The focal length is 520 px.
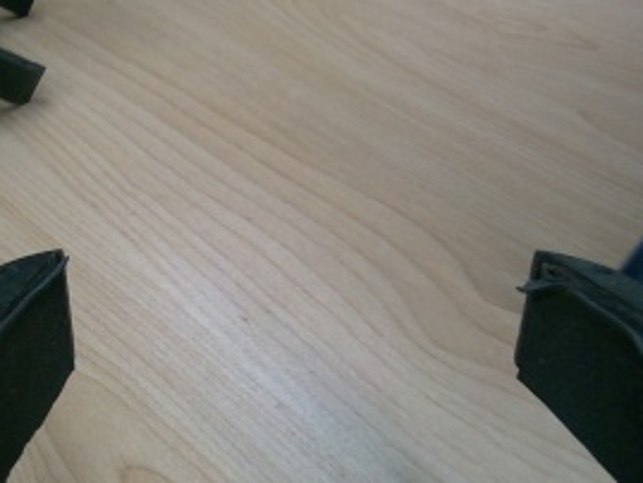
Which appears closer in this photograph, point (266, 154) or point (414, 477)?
point (414, 477)

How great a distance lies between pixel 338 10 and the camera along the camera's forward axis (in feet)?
0.973

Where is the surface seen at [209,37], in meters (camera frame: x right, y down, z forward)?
(-0.064, -0.115, 0.285)

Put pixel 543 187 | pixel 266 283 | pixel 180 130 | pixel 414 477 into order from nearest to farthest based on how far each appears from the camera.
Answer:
1. pixel 414 477
2. pixel 266 283
3. pixel 543 187
4. pixel 180 130

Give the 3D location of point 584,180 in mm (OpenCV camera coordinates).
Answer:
(100, -24, 217)

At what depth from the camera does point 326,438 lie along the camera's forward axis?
0.154 meters

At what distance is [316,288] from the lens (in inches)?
7.31

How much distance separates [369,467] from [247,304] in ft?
0.214

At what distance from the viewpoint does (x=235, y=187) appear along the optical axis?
8.45 inches

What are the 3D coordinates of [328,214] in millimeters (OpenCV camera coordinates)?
(2, -11, 206)

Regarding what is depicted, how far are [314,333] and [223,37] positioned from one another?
0.189 meters

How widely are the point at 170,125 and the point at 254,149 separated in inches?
1.82

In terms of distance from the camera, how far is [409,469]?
149 millimetres

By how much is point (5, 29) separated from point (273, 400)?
0.954 ft

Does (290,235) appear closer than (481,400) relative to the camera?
No

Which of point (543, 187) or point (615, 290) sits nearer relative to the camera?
point (615, 290)

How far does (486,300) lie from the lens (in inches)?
7.21

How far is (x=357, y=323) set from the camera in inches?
6.97

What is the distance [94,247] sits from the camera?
19.6cm

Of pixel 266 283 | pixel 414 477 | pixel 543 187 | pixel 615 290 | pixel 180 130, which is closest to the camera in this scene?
pixel 615 290

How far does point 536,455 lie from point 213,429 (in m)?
0.092

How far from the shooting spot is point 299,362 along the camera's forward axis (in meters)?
0.168
